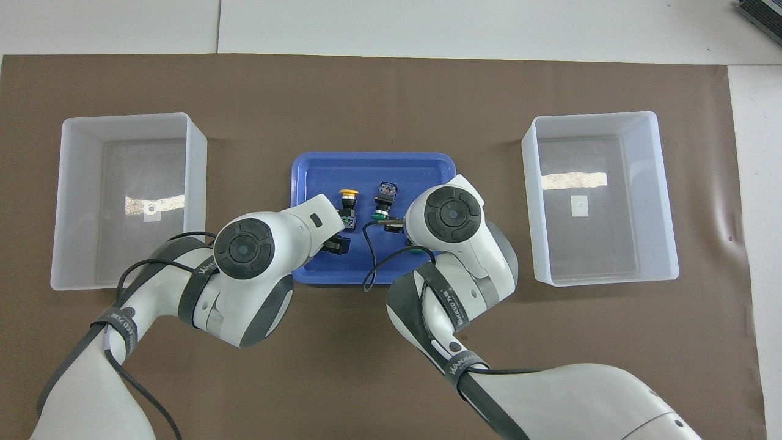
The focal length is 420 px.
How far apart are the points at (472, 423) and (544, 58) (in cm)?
78.8
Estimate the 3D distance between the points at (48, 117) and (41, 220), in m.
0.226
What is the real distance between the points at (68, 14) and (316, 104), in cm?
60.8
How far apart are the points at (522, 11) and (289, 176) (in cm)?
64.9
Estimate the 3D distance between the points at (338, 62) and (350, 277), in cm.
47.4
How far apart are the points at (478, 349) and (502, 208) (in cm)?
29.5
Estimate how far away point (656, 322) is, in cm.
85.8
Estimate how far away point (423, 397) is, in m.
0.828
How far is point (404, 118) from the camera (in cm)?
91.3
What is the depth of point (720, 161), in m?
0.896
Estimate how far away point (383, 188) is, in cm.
86.0
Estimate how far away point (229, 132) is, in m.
0.896
